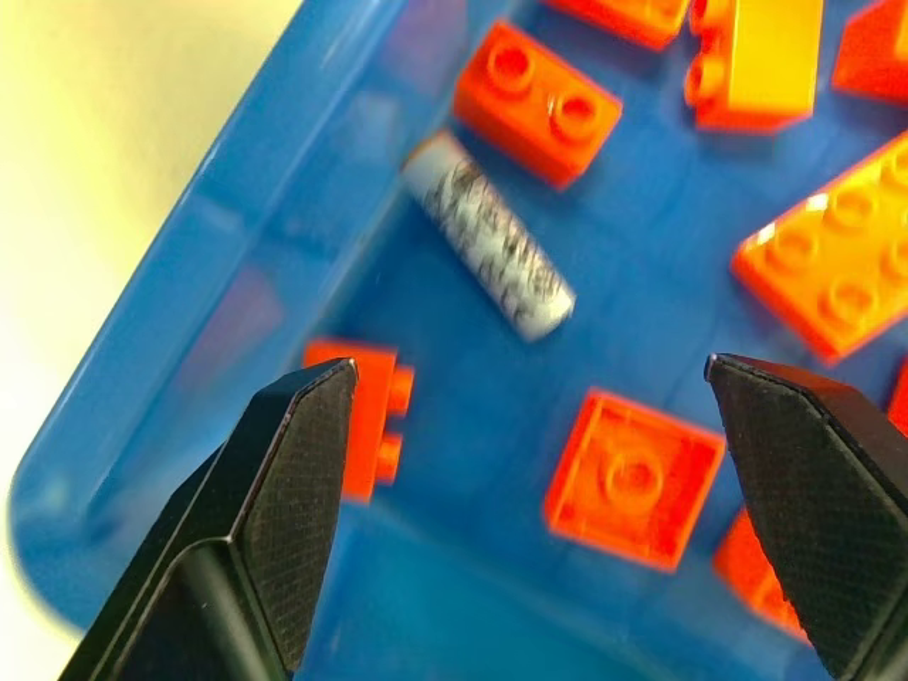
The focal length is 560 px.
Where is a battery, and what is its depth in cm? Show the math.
Pixel: (488, 234)
Endpoints: (417, 147), (557, 326)
Apparent size = √((557 - 417)² + (326 - 147)²) = 227 px
Real size ≈ 5.0 cm
Depth = focal length × real size / apparent size = 560 × 5.0 / 227 = 12.3 cm
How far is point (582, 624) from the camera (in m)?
0.130
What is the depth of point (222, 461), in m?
0.066
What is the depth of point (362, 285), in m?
0.129
